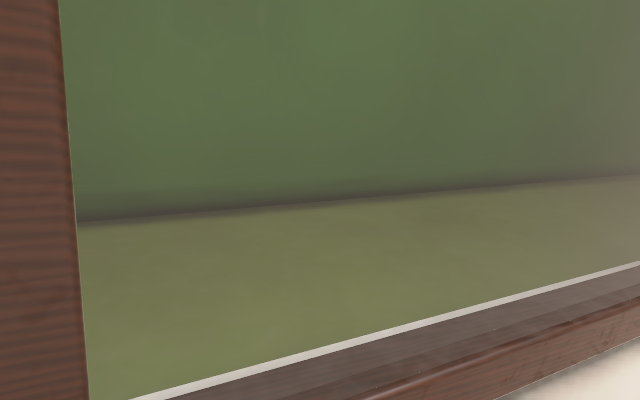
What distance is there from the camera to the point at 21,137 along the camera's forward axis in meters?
0.269

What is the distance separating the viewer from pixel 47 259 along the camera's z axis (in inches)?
11.81

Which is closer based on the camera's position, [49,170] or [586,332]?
[49,170]

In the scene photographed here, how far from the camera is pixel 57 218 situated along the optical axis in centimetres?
29.4

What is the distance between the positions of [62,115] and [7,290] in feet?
0.403

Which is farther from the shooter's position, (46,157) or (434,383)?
(434,383)

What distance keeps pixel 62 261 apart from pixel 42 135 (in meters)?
0.088

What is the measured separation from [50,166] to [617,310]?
916mm

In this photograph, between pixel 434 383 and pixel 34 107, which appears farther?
pixel 434 383

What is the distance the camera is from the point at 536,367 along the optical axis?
2.367ft

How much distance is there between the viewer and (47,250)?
0.298 metres

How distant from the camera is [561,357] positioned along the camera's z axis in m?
0.755

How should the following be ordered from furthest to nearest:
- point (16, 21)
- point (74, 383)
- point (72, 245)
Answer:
point (74, 383), point (72, 245), point (16, 21)

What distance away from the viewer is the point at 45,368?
1.067 feet

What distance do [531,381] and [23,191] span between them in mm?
761

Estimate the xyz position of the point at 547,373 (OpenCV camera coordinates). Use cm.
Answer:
(38.3, 29.2, 75.0)

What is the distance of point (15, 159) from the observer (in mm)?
271

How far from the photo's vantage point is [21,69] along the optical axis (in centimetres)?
25.7

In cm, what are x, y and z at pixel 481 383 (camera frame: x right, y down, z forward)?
(23.6, 26.8, 65.1)

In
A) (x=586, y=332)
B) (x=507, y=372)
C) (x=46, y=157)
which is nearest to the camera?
(x=46, y=157)

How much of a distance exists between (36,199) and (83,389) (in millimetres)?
162

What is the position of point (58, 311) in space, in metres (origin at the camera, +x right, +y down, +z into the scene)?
(-0.185, 0.079, 0.316)

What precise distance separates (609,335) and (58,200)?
0.921 m
